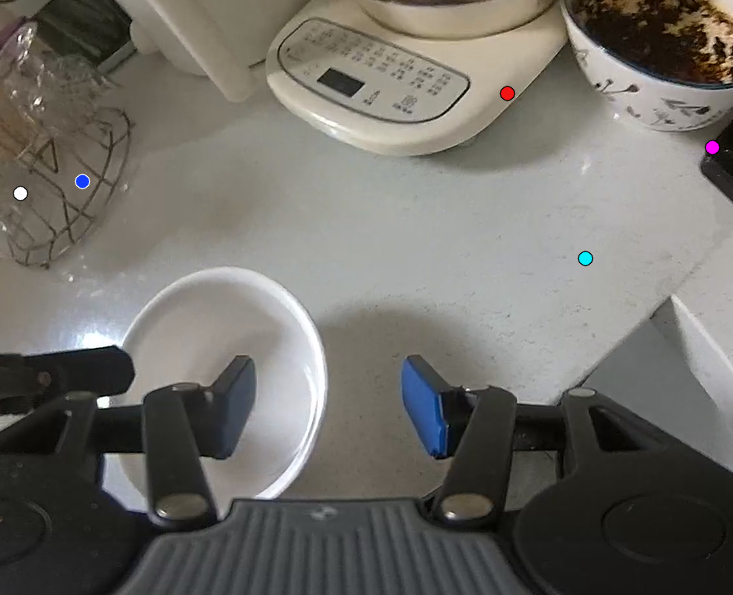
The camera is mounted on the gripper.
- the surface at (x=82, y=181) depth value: 35.8cm.
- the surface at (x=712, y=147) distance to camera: 21.2cm.
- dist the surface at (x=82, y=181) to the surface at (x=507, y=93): 34.6cm.
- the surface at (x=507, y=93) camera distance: 23.7cm.
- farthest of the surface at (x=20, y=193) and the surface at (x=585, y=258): The surface at (x=20, y=193).
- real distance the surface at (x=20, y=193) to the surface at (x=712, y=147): 46.1cm.
